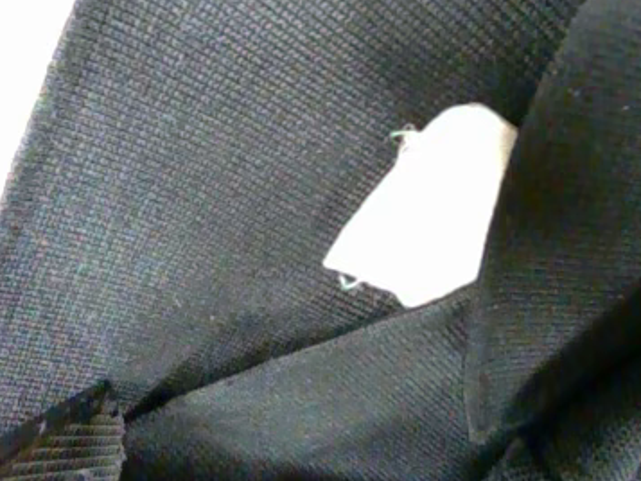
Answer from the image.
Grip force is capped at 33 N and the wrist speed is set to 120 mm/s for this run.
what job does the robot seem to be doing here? Probably handling or inspecting a fabric item
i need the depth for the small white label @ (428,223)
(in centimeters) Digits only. 8.2
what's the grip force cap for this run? 33 N
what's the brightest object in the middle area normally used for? It looks like a label, which normally carries brand, size or care info.
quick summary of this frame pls A close-up of folded black woven fabric with a blank-looking white tag that has a few loose threads at its edges.
